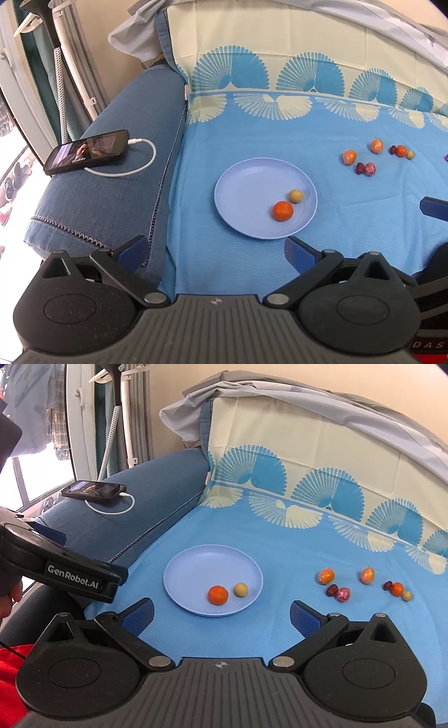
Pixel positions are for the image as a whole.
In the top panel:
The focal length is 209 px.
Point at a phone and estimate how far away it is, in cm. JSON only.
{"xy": [87, 151], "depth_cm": 29.0}
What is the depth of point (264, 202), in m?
0.398
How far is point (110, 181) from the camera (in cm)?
27.9
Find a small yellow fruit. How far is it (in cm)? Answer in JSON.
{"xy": [296, 195], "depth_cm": 38.2}
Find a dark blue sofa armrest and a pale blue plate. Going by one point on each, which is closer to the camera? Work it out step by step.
Dark blue sofa armrest: at (120, 179), depth ≈ 29.0 cm
Pale blue plate: at (246, 179), depth ≈ 43.7 cm
Compare the depths: 29.0 < 43.7
Closer to the camera: dark blue sofa armrest
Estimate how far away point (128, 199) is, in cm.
28.9
